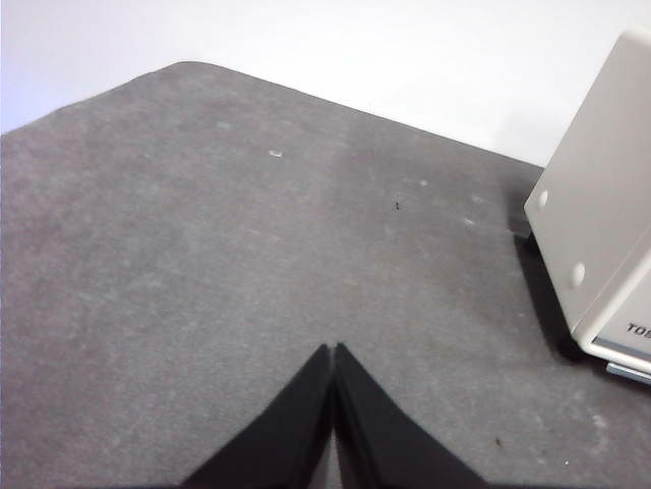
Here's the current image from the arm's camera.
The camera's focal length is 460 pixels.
For alignment with the oven, what lateral step should the arm take?
Just about 18.5cm to the right.
Ignoring left-right and up-down, how far ahead of the fingers along the approach axis is the oven?
Around 20.4cm to go.
